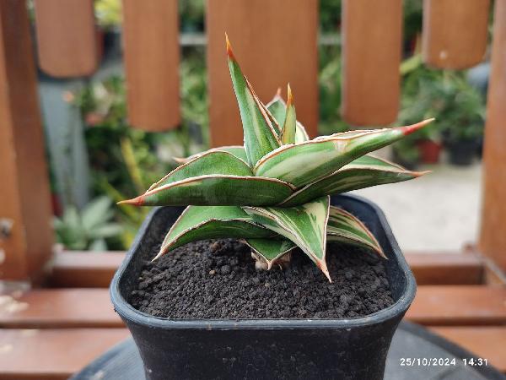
What distance is the leaf rosette at (277,182) from the camera at? Reply in plain English. -> It's 304mm away.
The square pot rim at (266,323): more than 190mm from the lens or not? Write 1 for yes and 0 for no. -> 1
Looking at this photo, what's the depth of the green leaf at (325,154)? Reply in plain English. -> Estimated at 295mm.
